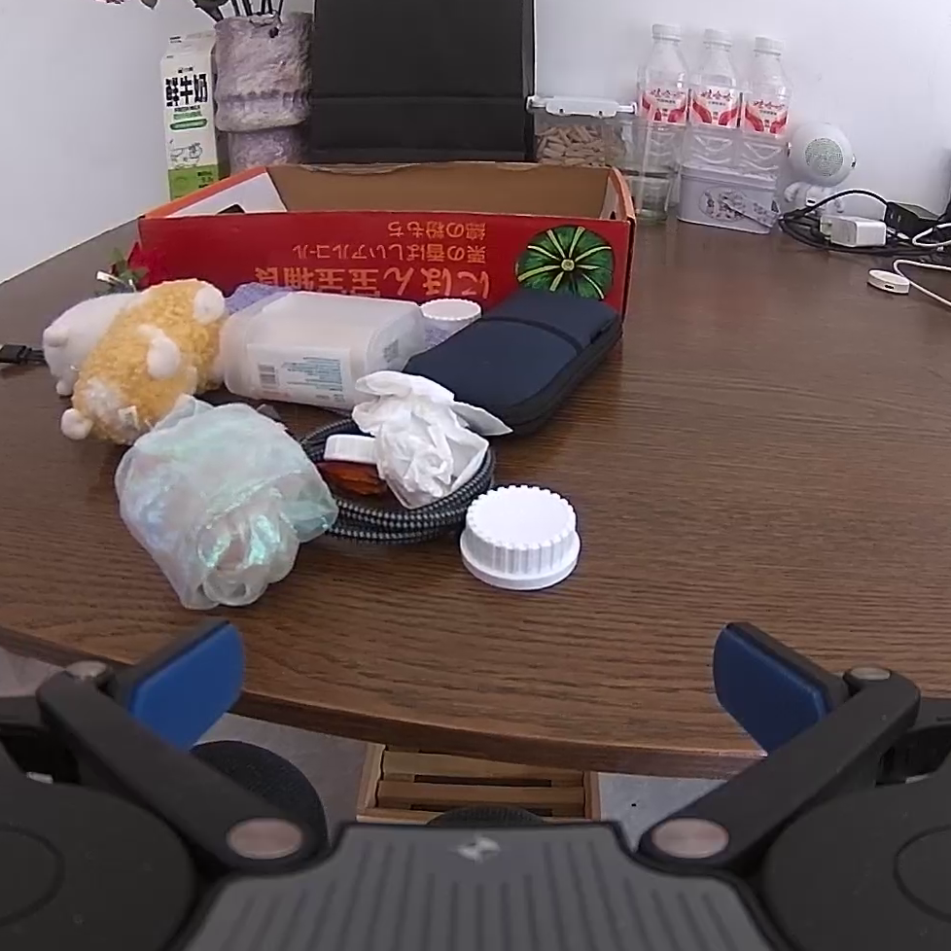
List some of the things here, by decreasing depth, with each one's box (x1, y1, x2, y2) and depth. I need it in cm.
1. plastic water bottle: [734, 37, 791, 197]; 77.0 cm
2. flower vase: [213, 13, 311, 171]; 75.9 cm
3. plastic water bottle: [627, 24, 689, 222]; 75.7 cm
4. plastic water bottle: [690, 28, 741, 128]; 75.1 cm
5. clear plastic jar: [529, 95, 632, 167]; 74.4 cm
6. white plastic lid: [528, 94, 634, 119]; 73.0 cm
7. red cardboard box: [130, 162, 634, 313]; 42.2 cm
8. white plastic lid: [420, 299, 481, 331]; 42.2 cm
9. dark blue case: [405, 289, 622, 435]; 34.1 cm
10. yellow plush toy: [61, 280, 227, 444]; 30.1 cm
11. white plastic lid: [323, 434, 377, 465]; 28.2 cm
12. crumpled white tissue: [352, 371, 511, 508]; 26.6 cm
13. coiled black cable: [301, 419, 495, 545]; 25.1 cm
14. white plastic lid: [460, 485, 580, 590]; 24.2 cm
15. iridescent plastic bag: [116, 399, 337, 610]; 20.8 cm

